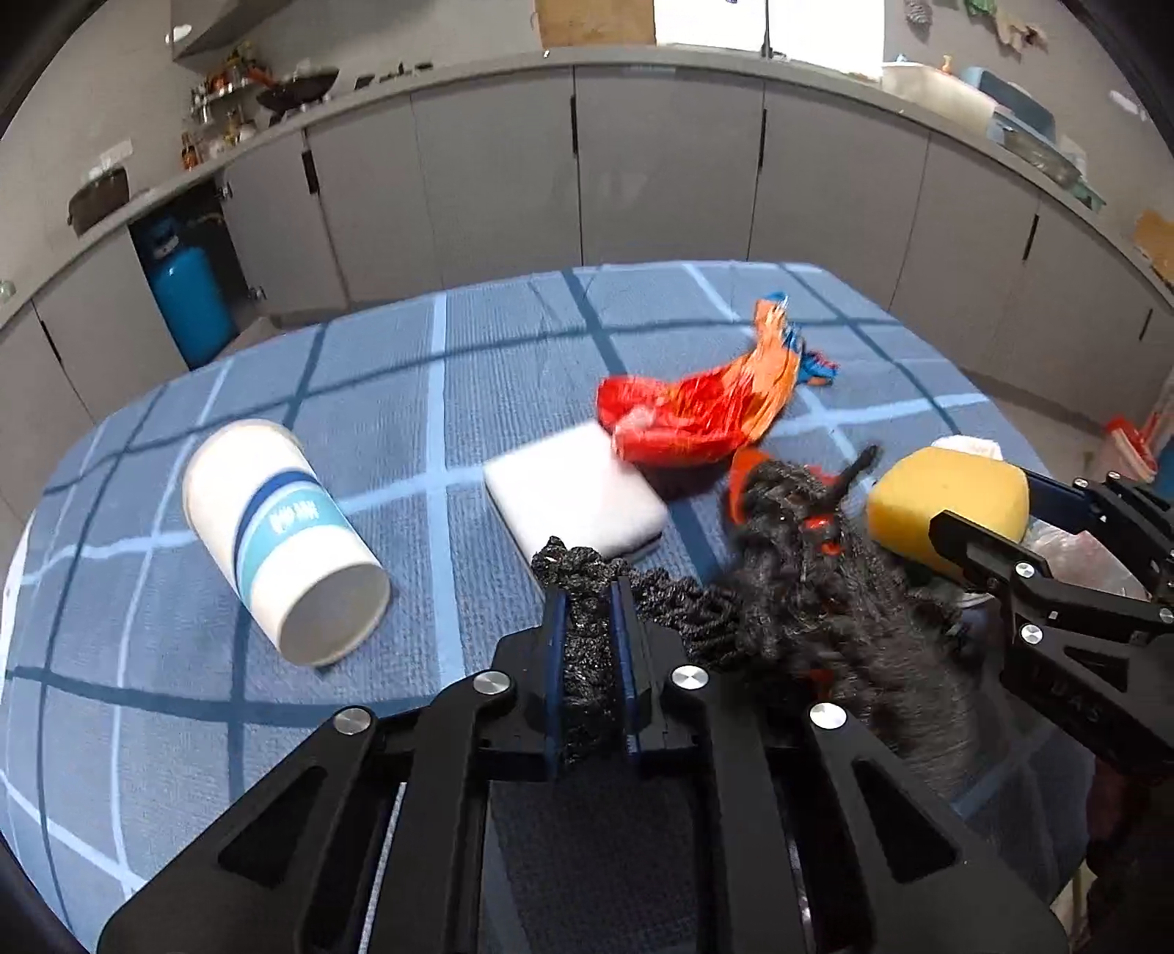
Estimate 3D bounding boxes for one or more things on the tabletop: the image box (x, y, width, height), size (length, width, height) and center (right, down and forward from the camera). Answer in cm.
- white paper cup: [182, 420, 208, 246], [8.7, 5.8, 6.2], [-12.0, 2.6, 14.7] cm

